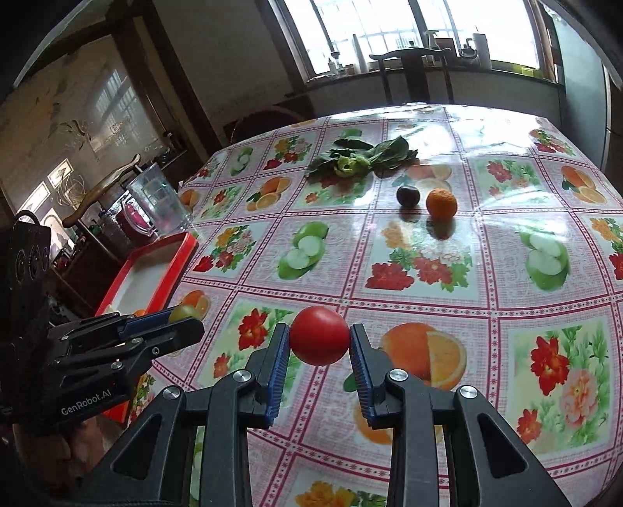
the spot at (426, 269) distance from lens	196 mm
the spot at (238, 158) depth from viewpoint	498 mm
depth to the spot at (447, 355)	141 mm
